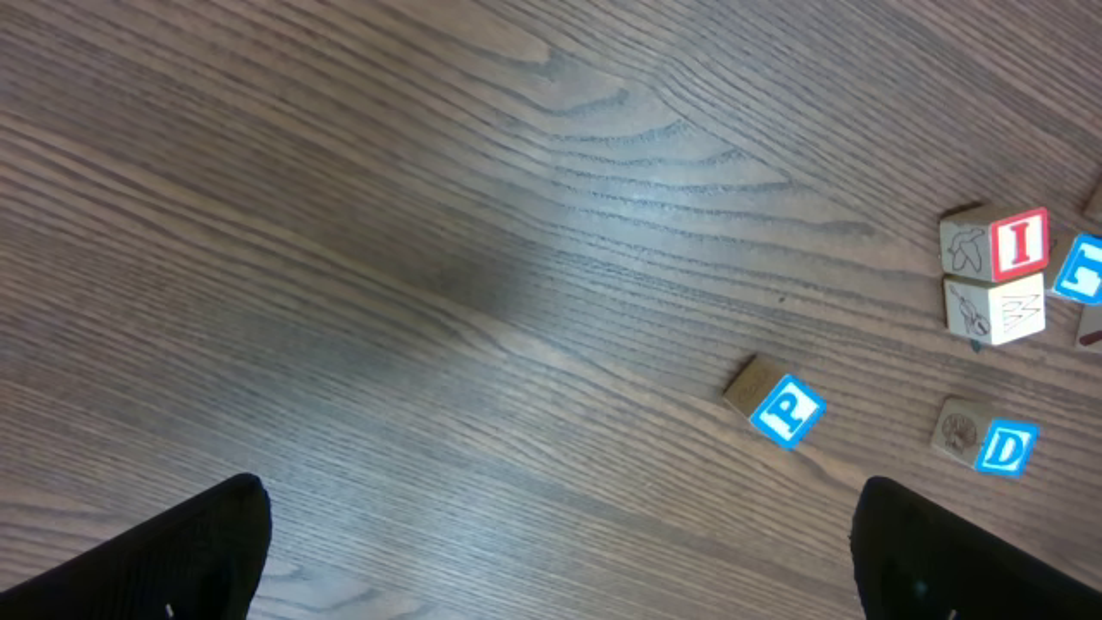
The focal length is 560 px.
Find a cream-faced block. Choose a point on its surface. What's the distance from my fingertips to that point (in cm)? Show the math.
Where the fingertips would meet: pixel (547, 509), depth ≈ 9.5 cm
Cream-faced block: pixel (992, 310), depth ≈ 27.3 cm
Forward = object depth - fingertip depth = 27.3 - 9.5 = 17.8 cm
Right of the fingertips ≈ 21.8 cm
Down from the fingertips ≈ -3.4 cm
Total distance = √(forward² + right² + down²) = √(17.8² + 21.8² + (-3.4)²) = 28.3 cm
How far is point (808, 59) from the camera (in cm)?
26.3
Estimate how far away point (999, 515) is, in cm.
34.5
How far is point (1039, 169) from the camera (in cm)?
29.3
